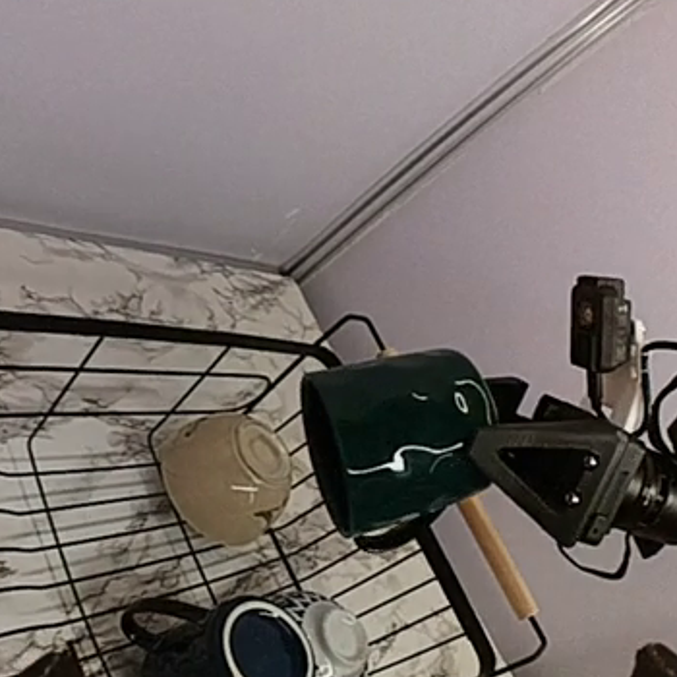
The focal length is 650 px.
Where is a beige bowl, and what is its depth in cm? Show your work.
Pixel: (227, 469)
Opposite edges: (183, 430), (273, 520)
Apparent size = sqrt((273 - 183)^2 + (520 - 430)^2) = 127 px
Actual size ≈ 10.3 cm
Distance from the camera = focal length * actual size / apparent size = 650 * 10.3 / 127 = 52.7 cm
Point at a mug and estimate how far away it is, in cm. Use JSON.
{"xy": [227, 672], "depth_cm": 34.6}
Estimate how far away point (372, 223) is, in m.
0.930
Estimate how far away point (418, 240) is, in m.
0.898
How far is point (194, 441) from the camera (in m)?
0.507
